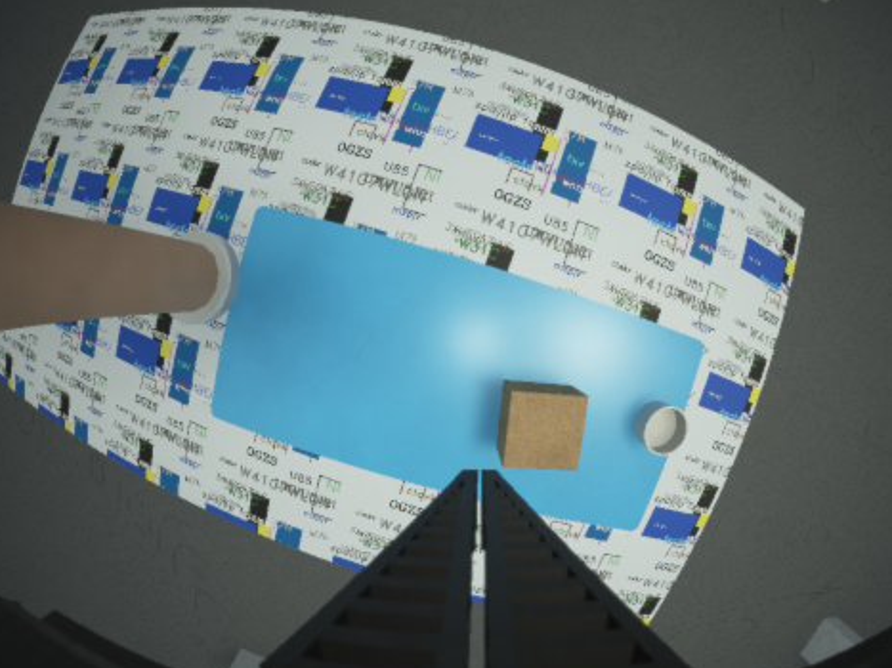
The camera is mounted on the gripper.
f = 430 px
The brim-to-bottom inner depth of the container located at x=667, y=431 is 20mm.
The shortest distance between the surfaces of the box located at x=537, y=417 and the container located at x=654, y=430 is 69mm.
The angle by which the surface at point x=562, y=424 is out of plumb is 90 deg.
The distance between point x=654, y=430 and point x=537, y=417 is 140mm.
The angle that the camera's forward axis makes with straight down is 4 deg.
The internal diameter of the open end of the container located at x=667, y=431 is 44mm.
